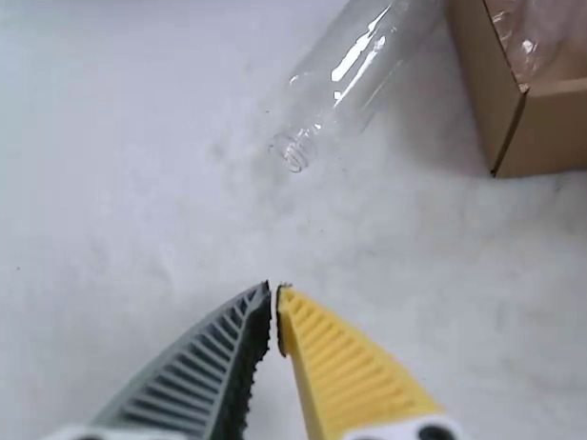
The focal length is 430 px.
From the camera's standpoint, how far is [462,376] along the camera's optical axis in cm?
16.1

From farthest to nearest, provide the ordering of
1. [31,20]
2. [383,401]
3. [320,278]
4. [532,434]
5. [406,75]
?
1. [31,20]
2. [406,75]
3. [320,278]
4. [532,434]
5. [383,401]

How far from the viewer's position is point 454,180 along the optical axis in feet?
0.657

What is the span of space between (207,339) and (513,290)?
0.129 meters

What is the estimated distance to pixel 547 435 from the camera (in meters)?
0.148

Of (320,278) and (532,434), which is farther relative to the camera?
(320,278)

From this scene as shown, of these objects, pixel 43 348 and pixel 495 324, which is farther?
pixel 43 348

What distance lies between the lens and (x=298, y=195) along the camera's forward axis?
212 mm

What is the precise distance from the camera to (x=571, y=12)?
0.223 metres

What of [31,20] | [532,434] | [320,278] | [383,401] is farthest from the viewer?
[31,20]

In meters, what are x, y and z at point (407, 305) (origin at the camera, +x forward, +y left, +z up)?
(0.177, -0.047, -0.035)

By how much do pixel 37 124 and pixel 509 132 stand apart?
26.4cm

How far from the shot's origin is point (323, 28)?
10.19 inches

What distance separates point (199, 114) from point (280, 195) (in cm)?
7.6

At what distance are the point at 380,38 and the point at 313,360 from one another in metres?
0.203

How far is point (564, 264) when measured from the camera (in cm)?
17.4

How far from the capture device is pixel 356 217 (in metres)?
0.200

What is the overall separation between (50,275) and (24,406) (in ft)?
0.200

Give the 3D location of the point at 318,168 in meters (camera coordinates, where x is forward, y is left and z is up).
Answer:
(0.217, -0.013, 0.026)

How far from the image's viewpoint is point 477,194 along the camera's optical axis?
0.195 m

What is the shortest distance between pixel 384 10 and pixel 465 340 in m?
0.191

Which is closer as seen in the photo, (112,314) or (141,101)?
(112,314)

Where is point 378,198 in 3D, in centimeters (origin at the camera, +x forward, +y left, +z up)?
(20.3, -4.0, 1.0)
